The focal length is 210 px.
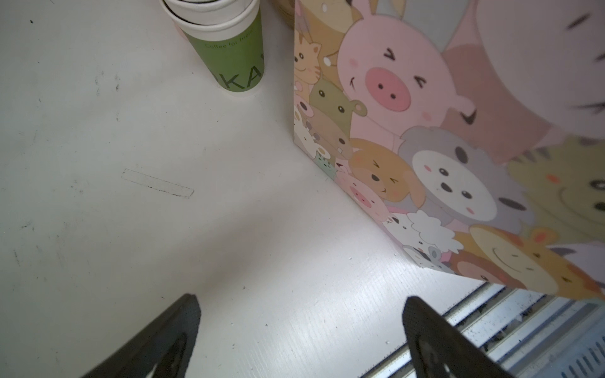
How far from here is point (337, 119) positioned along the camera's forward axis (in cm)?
15.6

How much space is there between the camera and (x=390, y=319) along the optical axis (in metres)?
0.235

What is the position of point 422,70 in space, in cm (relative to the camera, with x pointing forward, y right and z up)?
(8.6, 4.9, 4.5)

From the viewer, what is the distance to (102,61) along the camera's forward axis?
28.6cm

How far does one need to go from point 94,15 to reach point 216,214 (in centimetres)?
32.7

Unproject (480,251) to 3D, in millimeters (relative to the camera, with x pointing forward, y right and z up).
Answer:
(138, 117, -38)

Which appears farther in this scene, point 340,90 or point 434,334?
point 340,90

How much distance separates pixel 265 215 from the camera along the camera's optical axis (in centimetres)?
25.2

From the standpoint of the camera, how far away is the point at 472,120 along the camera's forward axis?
0.084m

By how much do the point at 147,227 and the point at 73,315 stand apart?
0.357 ft

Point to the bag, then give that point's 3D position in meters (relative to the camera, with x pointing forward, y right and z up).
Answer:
(425, 147), at (0.113, 0.066, 0.021)

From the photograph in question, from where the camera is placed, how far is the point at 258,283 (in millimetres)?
238

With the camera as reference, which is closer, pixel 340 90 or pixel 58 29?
pixel 340 90

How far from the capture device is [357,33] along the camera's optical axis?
0.097m

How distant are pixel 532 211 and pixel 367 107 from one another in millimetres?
88

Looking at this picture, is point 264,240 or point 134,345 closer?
point 134,345

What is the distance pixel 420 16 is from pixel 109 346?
35.6 cm

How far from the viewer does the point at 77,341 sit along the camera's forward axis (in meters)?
0.222
